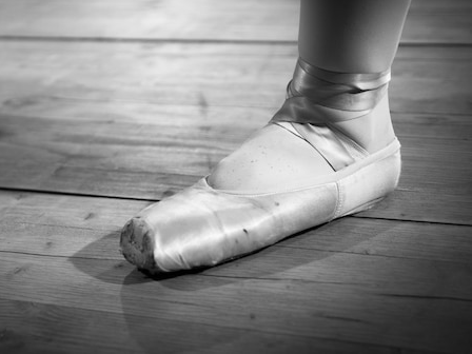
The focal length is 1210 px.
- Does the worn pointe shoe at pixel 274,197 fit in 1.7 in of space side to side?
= No
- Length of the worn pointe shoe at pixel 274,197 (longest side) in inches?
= 9.1
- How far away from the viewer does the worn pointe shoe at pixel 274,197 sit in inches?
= 35.7
